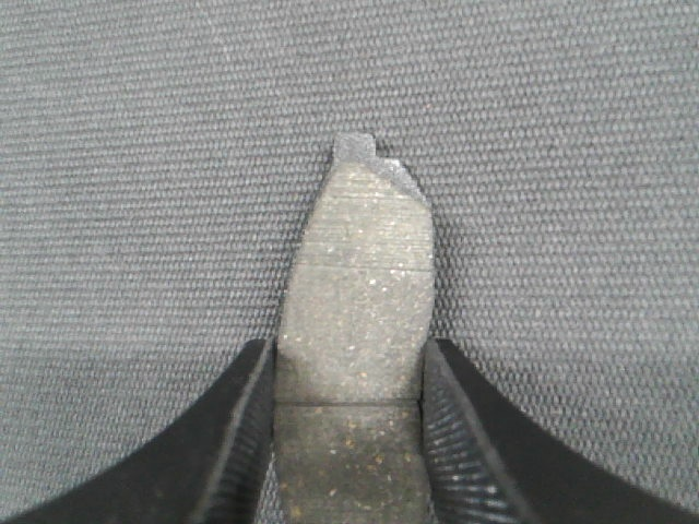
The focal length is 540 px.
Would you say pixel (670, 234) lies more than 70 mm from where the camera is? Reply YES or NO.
YES
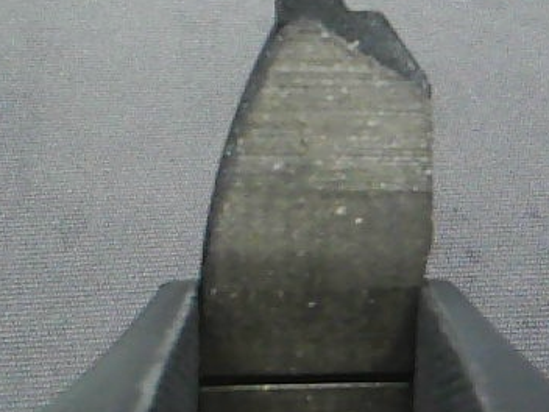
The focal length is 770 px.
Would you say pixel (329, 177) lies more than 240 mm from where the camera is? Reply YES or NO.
NO
